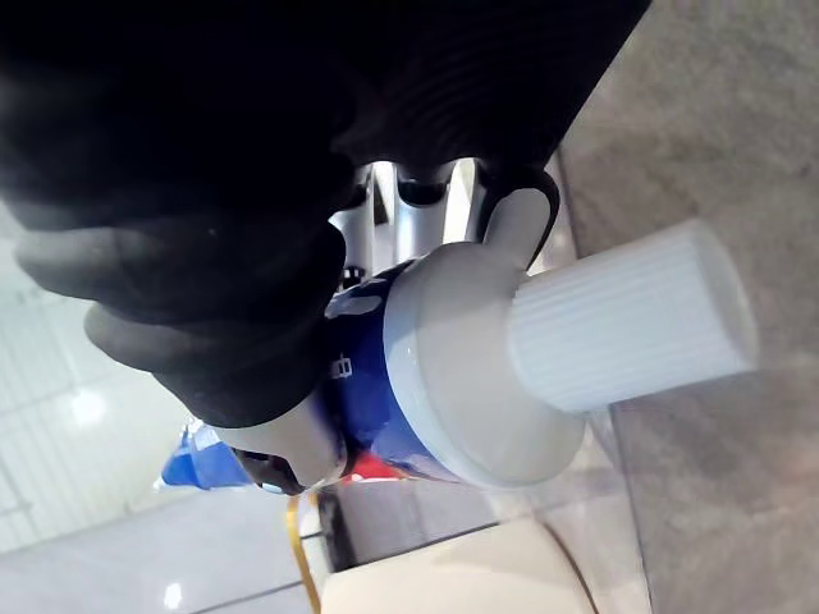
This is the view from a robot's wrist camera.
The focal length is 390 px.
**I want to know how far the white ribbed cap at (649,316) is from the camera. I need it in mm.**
The white ribbed cap at (649,316) sits about 62 millimetres away.

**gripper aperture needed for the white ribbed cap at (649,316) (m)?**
That'd be about 0.026 metres.

